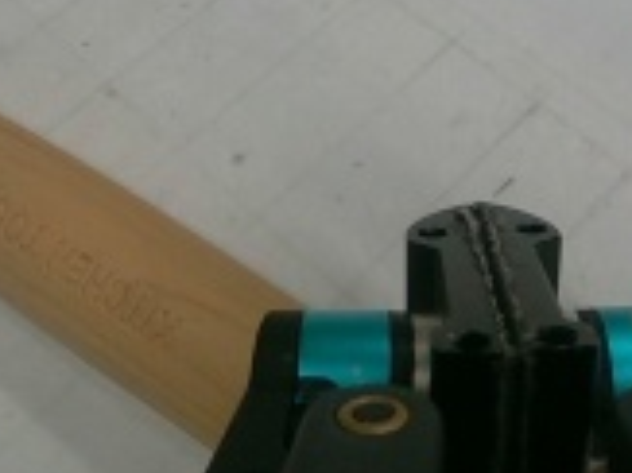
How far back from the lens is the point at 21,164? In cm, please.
about 12.3 centimeters
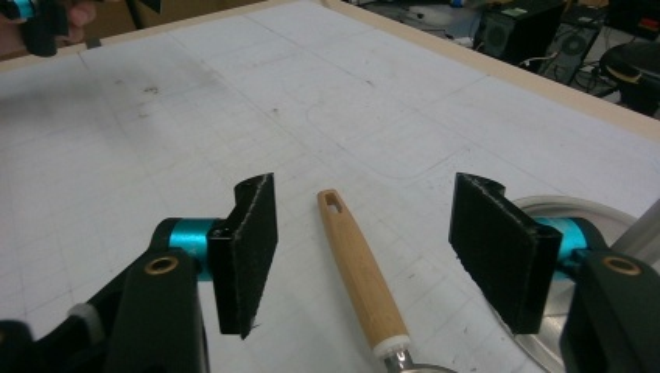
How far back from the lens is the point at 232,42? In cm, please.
about 48.8 centimeters
